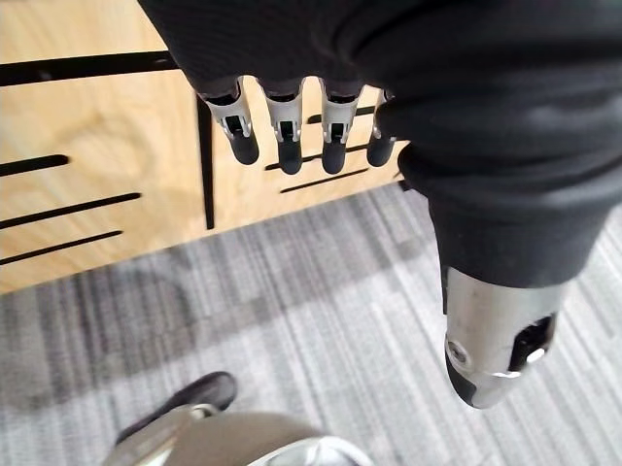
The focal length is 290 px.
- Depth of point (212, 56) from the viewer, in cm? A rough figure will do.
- 7 centimeters
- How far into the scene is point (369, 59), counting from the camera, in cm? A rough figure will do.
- 6 centimeters
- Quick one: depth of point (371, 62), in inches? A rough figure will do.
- 2 inches
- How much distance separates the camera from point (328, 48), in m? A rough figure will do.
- 0.06 meters
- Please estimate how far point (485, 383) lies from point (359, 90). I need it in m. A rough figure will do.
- 0.11 meters
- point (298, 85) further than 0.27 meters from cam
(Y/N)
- N
